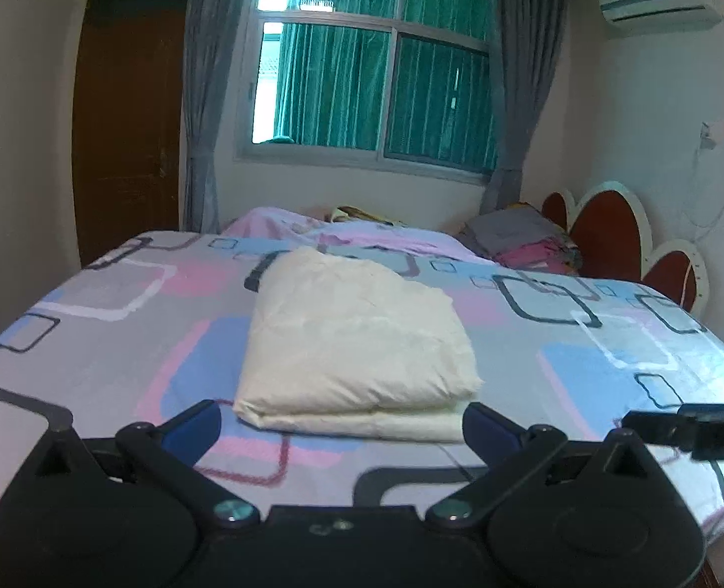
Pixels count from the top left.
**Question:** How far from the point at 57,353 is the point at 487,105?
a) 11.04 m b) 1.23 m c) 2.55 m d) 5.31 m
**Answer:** c

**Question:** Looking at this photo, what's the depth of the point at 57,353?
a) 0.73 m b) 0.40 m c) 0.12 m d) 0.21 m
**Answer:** b

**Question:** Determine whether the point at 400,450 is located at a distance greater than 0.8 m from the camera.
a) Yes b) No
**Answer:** b

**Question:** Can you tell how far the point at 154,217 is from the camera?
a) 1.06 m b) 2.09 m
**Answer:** b

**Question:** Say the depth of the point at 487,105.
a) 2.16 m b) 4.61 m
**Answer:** a

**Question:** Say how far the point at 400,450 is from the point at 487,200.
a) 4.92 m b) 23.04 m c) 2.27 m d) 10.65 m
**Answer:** c

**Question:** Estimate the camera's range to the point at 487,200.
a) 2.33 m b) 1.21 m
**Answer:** a

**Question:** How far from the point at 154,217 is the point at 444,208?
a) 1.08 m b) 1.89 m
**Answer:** b

